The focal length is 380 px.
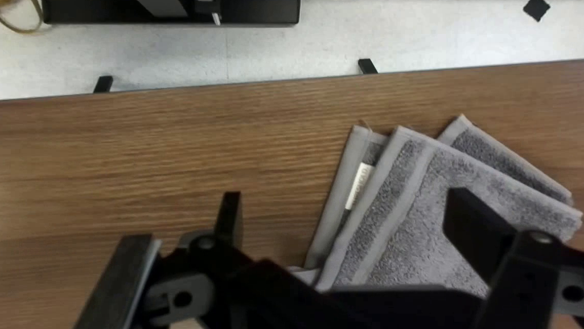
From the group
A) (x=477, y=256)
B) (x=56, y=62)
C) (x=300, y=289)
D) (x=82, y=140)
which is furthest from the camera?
(x=56, y=62)

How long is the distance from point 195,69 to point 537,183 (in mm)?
796

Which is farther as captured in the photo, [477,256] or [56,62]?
[56,62]

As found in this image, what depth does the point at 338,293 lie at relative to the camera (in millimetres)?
95

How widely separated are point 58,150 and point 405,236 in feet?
1.058

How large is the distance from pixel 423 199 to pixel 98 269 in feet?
0.999

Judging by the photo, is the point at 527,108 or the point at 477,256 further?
the point at 527,108

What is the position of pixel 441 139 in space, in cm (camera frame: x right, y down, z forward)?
(13.3, -2.2, 33.9)

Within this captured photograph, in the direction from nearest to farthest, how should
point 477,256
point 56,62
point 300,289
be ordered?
1. point 300,289
2. point 477,256
3. point 56,62

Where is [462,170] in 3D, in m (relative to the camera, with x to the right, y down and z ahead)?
(0.152, 0.005, 0.340)

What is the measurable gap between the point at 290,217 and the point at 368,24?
0.766 metres

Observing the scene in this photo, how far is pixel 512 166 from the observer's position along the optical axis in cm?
34.5

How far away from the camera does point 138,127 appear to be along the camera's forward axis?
327 mm

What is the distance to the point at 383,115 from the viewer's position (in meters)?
0.342

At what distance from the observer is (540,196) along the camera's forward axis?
1.116 ft

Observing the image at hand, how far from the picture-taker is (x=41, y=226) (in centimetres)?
33.2

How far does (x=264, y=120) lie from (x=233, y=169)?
0.052 m

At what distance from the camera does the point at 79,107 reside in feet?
1.050

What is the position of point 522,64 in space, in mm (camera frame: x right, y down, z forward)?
(208, -90, 345)

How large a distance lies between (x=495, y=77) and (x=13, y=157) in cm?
43.1

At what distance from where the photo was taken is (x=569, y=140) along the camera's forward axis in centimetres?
35.9

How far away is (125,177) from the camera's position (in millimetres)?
332

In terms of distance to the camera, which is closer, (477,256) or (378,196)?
(477,256)
